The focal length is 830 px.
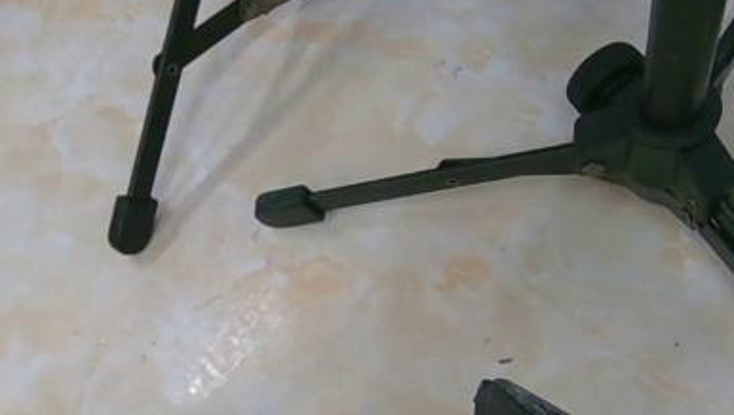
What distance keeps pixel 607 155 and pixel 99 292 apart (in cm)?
17.8

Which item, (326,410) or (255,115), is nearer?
(326,410)

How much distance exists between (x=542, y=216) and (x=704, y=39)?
0.09 m

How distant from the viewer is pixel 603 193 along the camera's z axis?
26.3cm

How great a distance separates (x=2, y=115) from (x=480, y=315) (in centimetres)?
22.2

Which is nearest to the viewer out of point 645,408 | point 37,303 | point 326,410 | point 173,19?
point 645,408

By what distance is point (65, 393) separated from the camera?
0.28m

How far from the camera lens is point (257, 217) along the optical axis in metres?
0.28

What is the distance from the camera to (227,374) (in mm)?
267

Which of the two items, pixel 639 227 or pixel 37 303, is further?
pixel 37 303

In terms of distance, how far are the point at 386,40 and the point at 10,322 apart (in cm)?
17.5

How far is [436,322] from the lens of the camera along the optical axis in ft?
0.84

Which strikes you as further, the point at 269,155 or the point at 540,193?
the point at 269,155

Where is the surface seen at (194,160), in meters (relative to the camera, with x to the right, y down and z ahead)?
(-0.065, -0.017, 0.306)

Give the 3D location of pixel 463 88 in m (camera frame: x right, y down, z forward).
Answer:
(0.031, -0.040, 0.291)

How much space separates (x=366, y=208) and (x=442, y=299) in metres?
0.04

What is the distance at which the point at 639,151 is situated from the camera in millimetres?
224

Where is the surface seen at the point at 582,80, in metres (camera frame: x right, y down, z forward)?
(0.058, -0.034, 0.241)

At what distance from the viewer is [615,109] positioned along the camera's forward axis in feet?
0.75

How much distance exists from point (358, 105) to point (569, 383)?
12.0cm

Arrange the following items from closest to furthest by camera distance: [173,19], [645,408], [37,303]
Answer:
[645,408] < [173,19] < [37,303]

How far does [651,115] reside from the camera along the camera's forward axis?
0.22 meters

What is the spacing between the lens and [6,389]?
0.931 feet
